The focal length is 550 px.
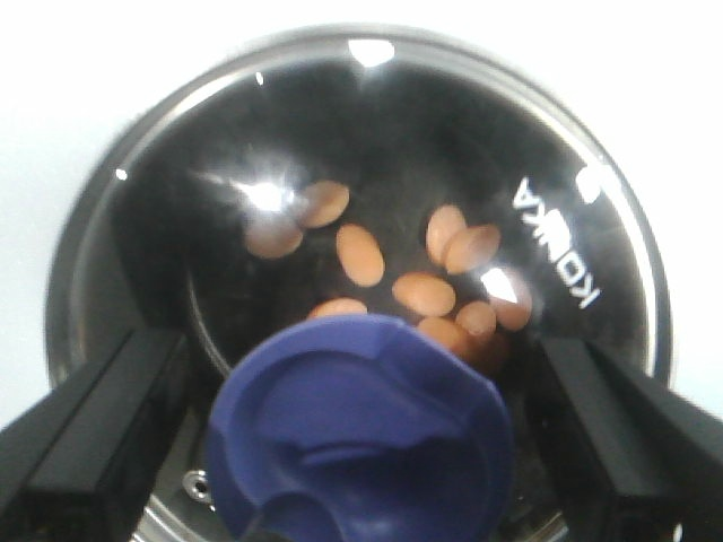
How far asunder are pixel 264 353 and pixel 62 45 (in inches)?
7.55

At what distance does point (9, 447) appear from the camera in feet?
0.24

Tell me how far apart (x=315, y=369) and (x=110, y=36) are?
0.19 m

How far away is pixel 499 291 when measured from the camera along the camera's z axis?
0.770 feet

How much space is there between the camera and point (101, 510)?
71mm

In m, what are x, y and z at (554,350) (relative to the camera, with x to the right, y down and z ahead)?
(0.035, 0.019, 0.102)

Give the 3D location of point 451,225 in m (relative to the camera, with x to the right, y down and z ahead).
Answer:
(0.037, -0.009, 0.230)

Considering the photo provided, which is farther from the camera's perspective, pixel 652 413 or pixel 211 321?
pixel 211 321

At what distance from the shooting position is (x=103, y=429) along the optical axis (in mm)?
78

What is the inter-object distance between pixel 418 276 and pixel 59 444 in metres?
0.17

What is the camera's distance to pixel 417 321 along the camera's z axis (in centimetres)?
23.9

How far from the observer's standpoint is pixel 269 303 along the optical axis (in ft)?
0.78

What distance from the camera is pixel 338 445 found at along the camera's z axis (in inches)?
3.89

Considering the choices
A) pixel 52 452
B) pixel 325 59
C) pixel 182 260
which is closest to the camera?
pixel 52 452

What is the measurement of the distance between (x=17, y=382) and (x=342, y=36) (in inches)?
8.26

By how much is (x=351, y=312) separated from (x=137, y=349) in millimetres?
143

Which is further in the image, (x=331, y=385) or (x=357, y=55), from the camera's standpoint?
(x=357, y=55)

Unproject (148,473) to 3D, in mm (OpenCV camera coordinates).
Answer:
(-33, 35, 85)

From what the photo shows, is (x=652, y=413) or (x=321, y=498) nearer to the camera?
(x=652, y=413)

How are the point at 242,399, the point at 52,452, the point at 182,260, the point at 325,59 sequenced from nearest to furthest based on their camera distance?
the point at 52,452 < the point at 242,399 < the point at 325,59 < the point at 182,260

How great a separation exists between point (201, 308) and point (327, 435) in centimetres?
14.9

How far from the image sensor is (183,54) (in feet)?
0.74

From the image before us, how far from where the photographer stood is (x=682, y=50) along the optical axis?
0.739 ft
